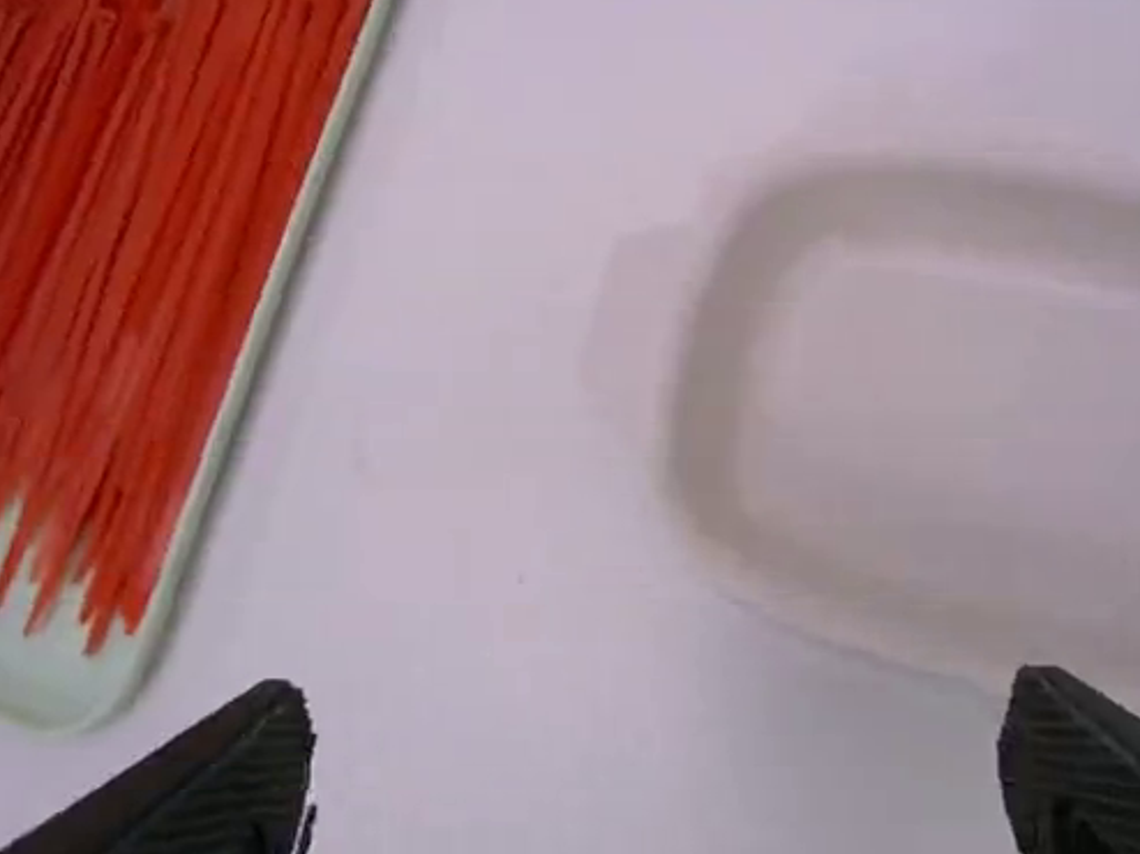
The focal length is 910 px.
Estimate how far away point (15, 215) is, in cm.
37.1
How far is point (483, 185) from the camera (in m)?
0.34
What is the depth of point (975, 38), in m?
0.31
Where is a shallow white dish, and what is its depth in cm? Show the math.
Position in the image: (998, 418)
Endpoints: (973, 680), (1039, 176)
Size in the image = √((1039 - 973)² + (680 - 176)²) = 508 px
True size ≈ 14.3 cm
Depth = focal length · true size / size in the image = 910 · 14.3 / 508 = 25.6 cm
